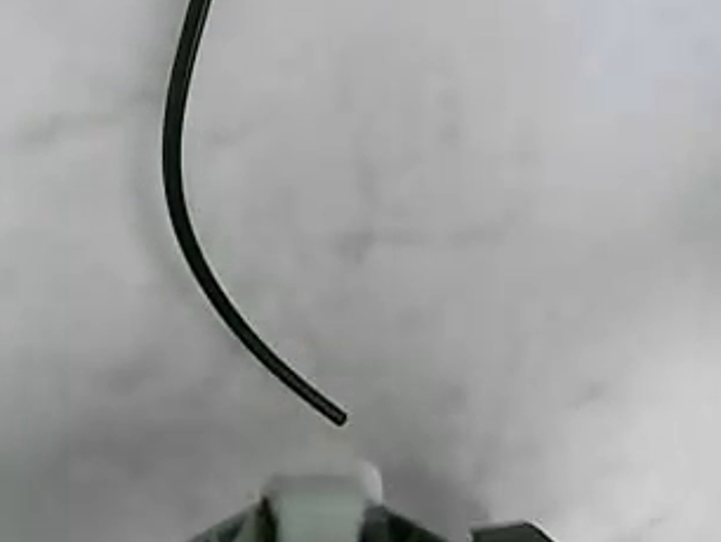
**How far is the table at [663, 128] from me, looking through this camera?
A) 110 mm
B) 238 mm
C) 350 mm
D) 162 mm**
B

**From the camera, how far is point [88, 496]?
A) 117 mm
B) 226 mm**
B

**Camera-to-point [210, 78] range?
A) 209 mm
B) 97 mm
C) 45 mm**
A

**If you measured straight from point [267, 293] to the table at [663, 128] with a ruler, what would you get?
A) 189 mm
B) 94 mm**
B

**What depth does the camera see point [500, 422] at?
A) 547 mm
B) 251 mm**
B

**How far back from the lens is point [590, 5]?
A) 451 mm
B) 224 mm
C) 111 mm**
B

**How far off is point [267, 293] from whoever took this picture?
A) 130 mm
B) 224 mm
C) 387 mm**
B

